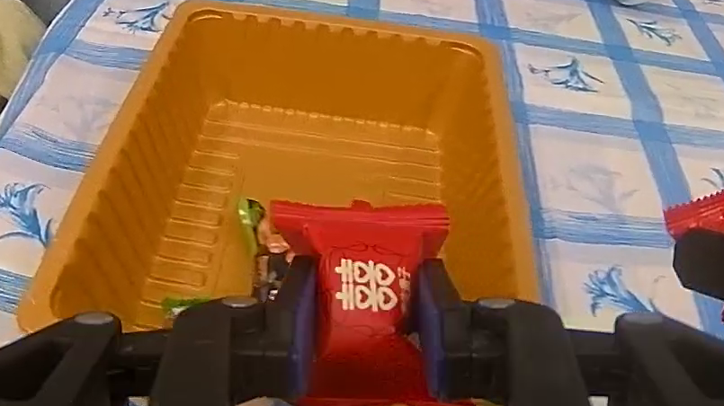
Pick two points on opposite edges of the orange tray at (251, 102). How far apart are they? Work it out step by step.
Physical span ≈ 22.6 cm
Edge pixels: (88, 170), (514, 139)
Apparent span = √((514 − 88)² + (170 − 139)²) = 427 px
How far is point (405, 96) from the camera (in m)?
0.458
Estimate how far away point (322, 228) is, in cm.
15.6
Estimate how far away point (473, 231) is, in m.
0.353
